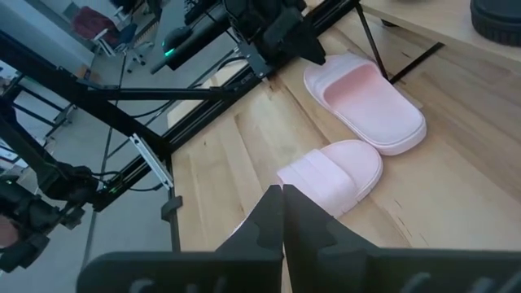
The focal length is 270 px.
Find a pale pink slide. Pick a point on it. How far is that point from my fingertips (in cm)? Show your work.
Where the fingertips would meet: pixel (283, 193), depth ≈ 10.9 cm
Pale pink slide: pixel (335, 174), depth ≈ 33.8 cm
Ahead = object depth - fingertip depth = 33.8 - 10.9 = 22.9 cm
Right of the fingertips ≈ 8.9 cm
Down from the fingertips ≈ 1.5 cm
Distance = sqrt(ahead^2 + right^2 + down^2) = sqrt(22.9^2 + 8.9^2 + 1.5^2) = 24.6 cm
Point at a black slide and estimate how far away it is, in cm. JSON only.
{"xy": [496, 13], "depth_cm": 19.5}
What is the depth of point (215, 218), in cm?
48.8
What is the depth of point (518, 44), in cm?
19.6
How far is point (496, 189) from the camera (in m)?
0.279
